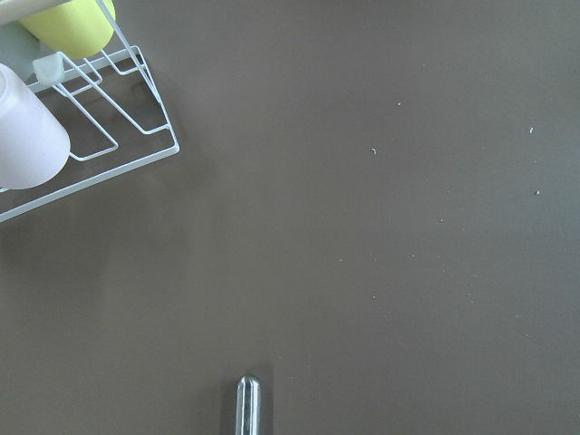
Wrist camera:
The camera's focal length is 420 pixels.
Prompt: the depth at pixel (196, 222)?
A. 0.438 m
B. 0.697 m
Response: A

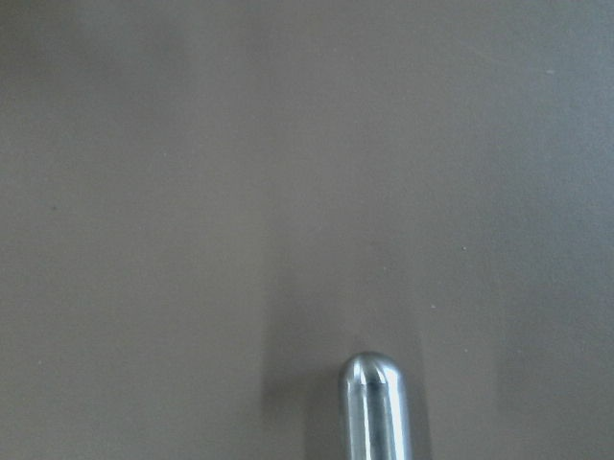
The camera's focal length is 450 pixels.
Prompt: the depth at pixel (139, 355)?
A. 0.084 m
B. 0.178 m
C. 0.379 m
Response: B

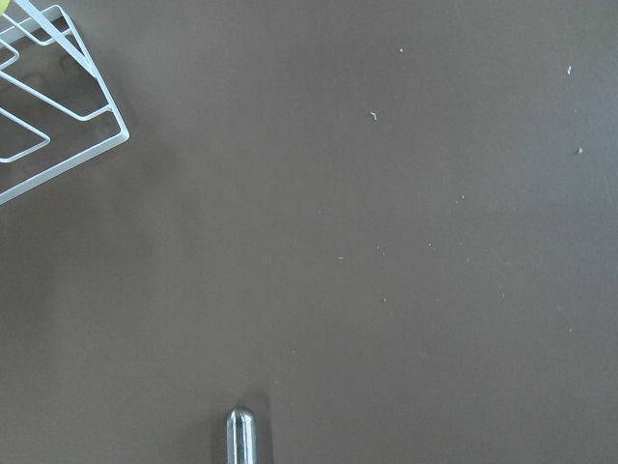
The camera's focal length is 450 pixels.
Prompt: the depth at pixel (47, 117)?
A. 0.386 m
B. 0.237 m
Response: A

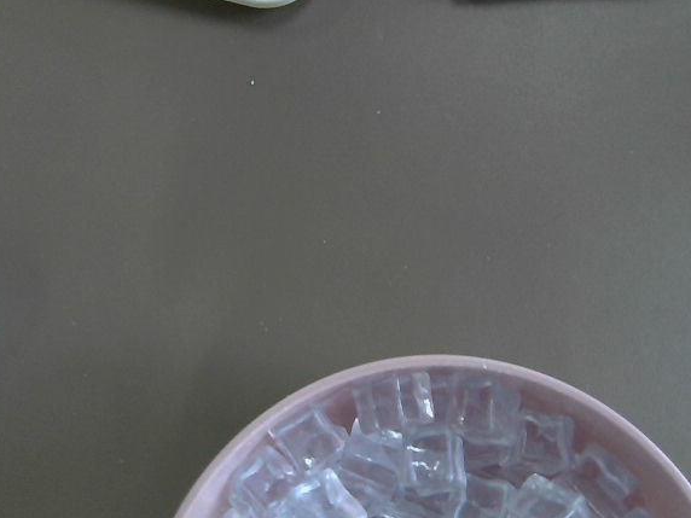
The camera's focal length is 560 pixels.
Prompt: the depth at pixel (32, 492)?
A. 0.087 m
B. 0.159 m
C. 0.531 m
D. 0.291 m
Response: D

